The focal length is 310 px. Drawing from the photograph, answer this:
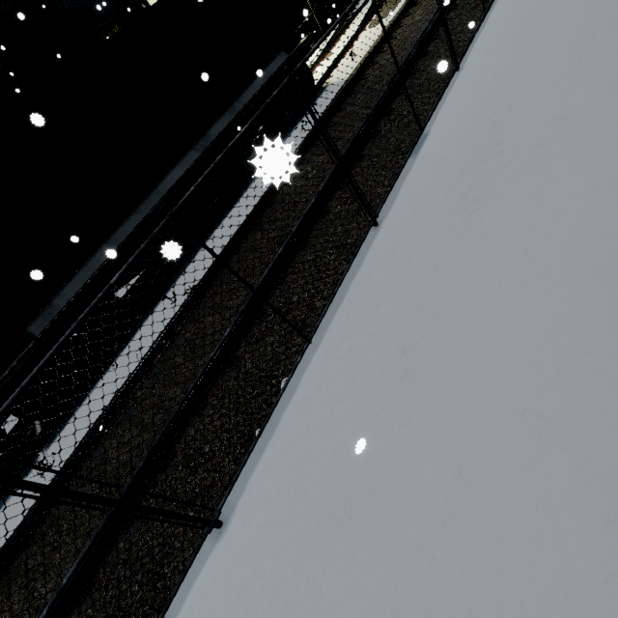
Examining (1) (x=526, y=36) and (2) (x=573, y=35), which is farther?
(1) (x=526, y=36)

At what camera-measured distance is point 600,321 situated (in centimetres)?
253

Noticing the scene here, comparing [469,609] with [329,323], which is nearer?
[469,609]

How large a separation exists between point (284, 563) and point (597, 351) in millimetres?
3100

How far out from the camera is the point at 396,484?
2723 mm

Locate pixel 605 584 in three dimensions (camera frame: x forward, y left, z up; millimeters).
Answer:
(1783, -1714, -1591)

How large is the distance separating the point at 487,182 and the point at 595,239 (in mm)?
1647

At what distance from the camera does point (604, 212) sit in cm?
303

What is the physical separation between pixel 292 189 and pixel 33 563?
756 cm

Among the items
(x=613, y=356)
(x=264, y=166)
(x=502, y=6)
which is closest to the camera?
(x=264, y=166)

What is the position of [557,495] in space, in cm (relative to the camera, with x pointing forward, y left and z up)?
(210, -169, -127)

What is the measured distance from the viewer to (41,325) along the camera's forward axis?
236 inches

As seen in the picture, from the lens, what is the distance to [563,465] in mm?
2162

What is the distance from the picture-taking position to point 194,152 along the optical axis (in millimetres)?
7758

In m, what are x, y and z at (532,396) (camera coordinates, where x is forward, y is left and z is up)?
(2.51, -1.81, -0.71)

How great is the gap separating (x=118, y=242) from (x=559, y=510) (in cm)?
797

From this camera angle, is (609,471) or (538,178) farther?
(538,178)

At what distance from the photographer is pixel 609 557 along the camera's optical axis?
6.00 feet

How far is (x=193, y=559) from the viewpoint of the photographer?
291 cm

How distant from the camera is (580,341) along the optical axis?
8.30 ft

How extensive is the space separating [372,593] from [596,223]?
12.5 feet

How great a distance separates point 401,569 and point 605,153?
182 inches

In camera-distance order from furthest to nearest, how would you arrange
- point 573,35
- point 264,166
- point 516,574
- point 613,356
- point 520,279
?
1. point 573,35
2. point 520,279
3. point 613,356
4. point 516,574
5. point 264,166
